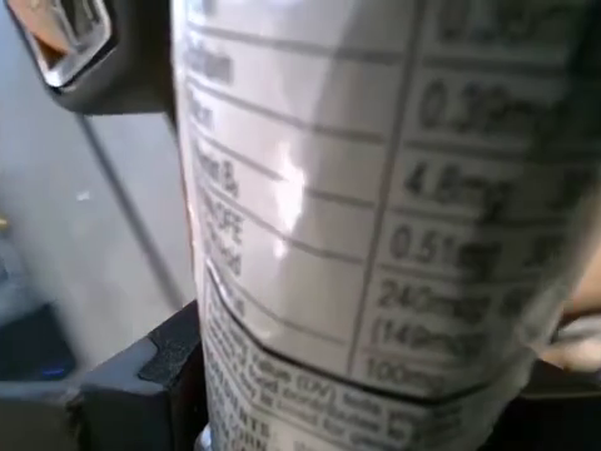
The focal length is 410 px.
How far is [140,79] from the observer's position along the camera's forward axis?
31.1 centimetres

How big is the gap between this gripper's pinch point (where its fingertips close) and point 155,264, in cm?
191.8

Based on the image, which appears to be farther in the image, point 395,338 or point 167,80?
point 167,80

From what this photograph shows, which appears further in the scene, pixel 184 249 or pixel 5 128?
pixel 5 128

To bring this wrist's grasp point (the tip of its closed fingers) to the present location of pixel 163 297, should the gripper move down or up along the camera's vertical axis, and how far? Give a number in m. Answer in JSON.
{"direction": "down", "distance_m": 0.333}

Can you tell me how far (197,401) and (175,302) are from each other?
6.404 feet

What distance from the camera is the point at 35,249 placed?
2345 millimetres

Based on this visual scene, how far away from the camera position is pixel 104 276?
6.896 feet

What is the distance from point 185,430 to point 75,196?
227.0 cm

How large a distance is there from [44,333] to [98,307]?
1.750 ft

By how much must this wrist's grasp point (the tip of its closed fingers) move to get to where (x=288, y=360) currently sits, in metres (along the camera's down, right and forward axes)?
(0.000, -0.003, -0.051)

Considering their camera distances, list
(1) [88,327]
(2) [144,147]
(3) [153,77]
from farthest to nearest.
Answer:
(1) [88,327] → (2) [144,147] → (3) [153,77]

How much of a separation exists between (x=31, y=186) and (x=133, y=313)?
0.943 metres

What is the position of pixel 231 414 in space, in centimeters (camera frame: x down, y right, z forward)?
(3.3, -1.2, 6.9)

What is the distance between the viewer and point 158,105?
37.8 cm

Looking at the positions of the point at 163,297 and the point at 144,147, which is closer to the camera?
the point at 144,147

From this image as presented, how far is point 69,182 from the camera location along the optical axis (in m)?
2.008

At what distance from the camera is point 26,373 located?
2263 millimetres

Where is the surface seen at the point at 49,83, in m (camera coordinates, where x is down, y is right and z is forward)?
(-0.116, -0.204, 0.312)

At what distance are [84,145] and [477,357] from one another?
2.145m

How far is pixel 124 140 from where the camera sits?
1.742 meters

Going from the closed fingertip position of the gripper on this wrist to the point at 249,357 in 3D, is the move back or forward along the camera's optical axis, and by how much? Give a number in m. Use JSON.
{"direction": "back", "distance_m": 0.047}

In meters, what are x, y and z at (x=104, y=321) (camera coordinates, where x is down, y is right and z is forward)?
(0.550, -1.125, 2.227)

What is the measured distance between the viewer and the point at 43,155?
6.701 ft

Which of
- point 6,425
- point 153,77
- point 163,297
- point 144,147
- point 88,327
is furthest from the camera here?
point 88,327

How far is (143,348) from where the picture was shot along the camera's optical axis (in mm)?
67

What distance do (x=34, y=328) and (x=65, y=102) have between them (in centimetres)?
263.1
